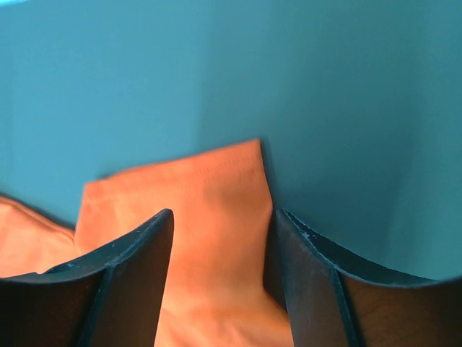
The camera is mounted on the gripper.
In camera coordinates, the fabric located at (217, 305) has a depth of 17cm.
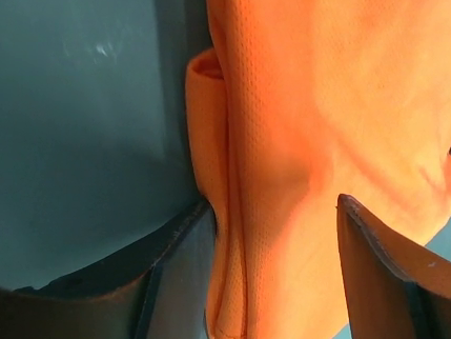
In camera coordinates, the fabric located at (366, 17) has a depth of 15cm.
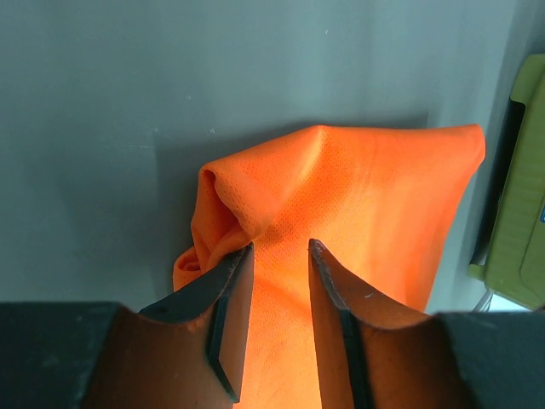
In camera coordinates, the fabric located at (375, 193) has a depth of 19cm.
